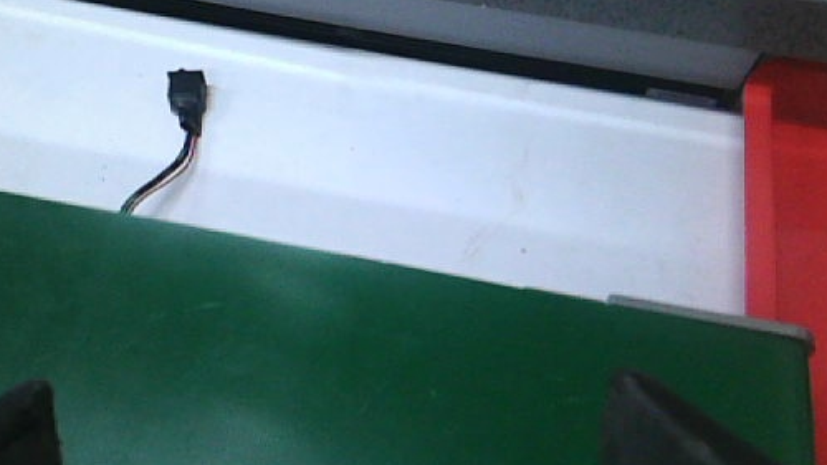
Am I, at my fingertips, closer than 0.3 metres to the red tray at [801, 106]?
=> No.
